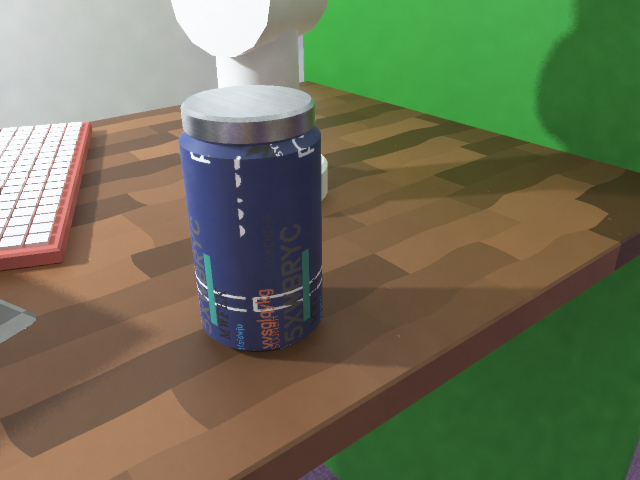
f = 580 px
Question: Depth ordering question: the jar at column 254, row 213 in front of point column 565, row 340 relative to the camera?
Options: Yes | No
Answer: Yes

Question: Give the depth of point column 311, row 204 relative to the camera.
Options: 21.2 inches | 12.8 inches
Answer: 12.8 inches

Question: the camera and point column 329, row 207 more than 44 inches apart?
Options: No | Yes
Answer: No

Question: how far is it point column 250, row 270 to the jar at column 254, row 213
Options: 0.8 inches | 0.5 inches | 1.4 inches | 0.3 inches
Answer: 1.4 inches

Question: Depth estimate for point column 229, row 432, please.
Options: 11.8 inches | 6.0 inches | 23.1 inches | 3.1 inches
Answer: 11.8 inches

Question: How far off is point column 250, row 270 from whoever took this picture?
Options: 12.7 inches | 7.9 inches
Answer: 12.7 inches

